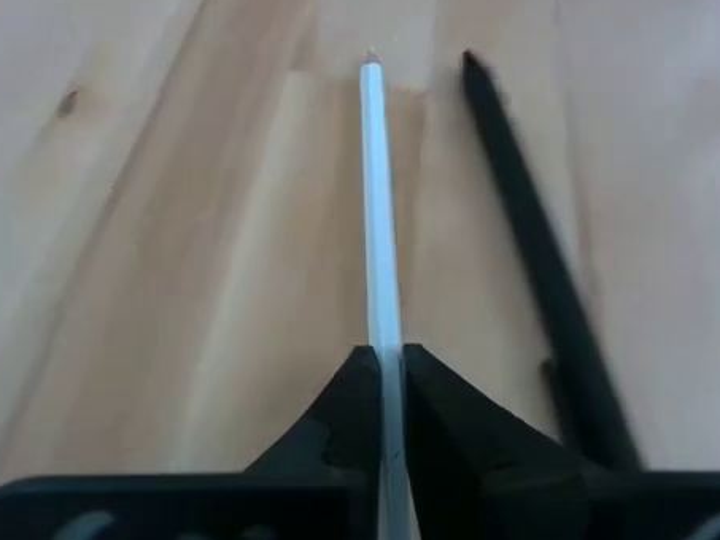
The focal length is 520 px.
How much distance separates the camera from the black pencil (inches)? Round it.
Answer: About 4 inches.
Tell me whether the black pencil is left or right of the end effector.
Answer: Right.
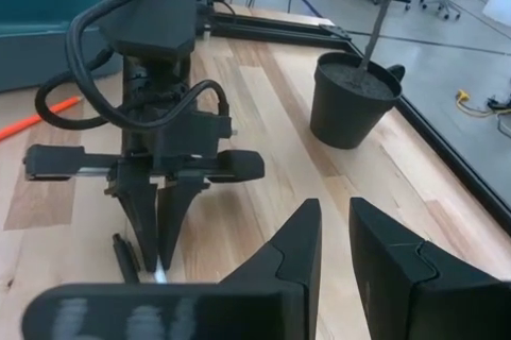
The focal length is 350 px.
How much distance separates the camera from the orange pencil (inches)? Round it.
Answer: About 14 inches.
Tell me whether the orange pencil is left or right of the end effector.
Answer: Left.
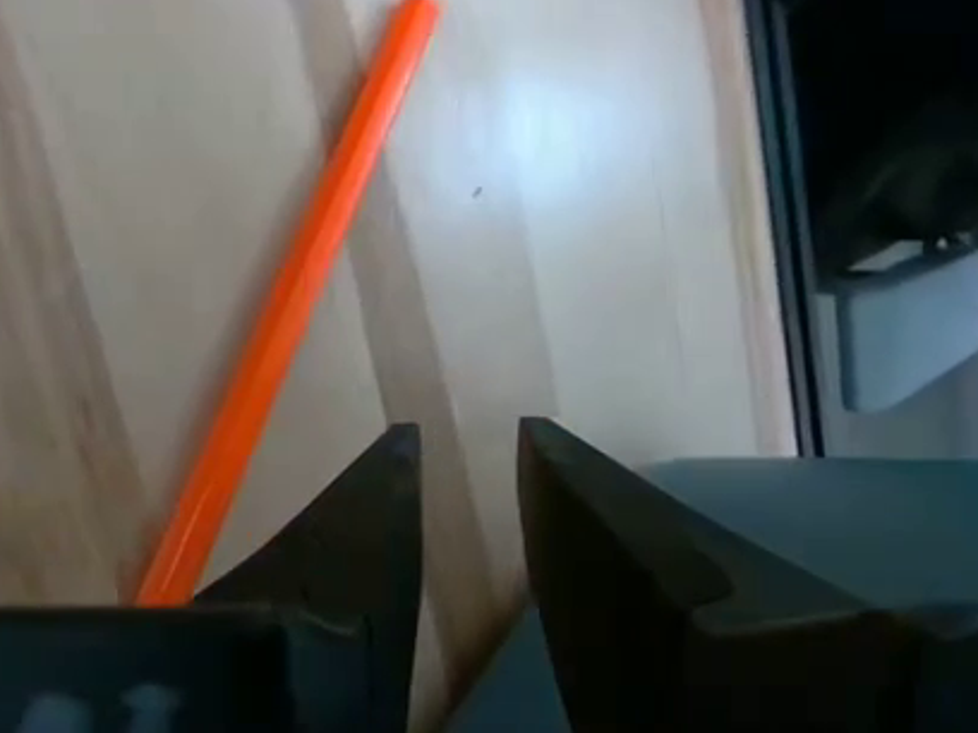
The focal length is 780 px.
How much distance separates the camera from the orange pencil (inches)? Round it.
Answer: About 5 inches.
Tell me whether the orange pencil is left or right of the end effector.
Answer: Left.
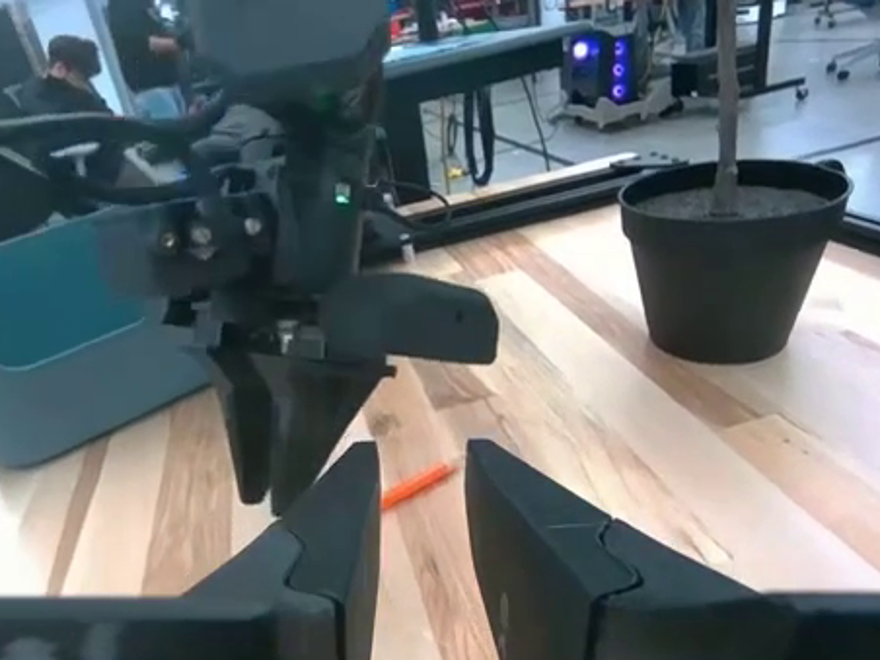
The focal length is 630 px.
How much distance separates the camera from the orange pencil (inches)? Round it.
Answer: About 14 inches.
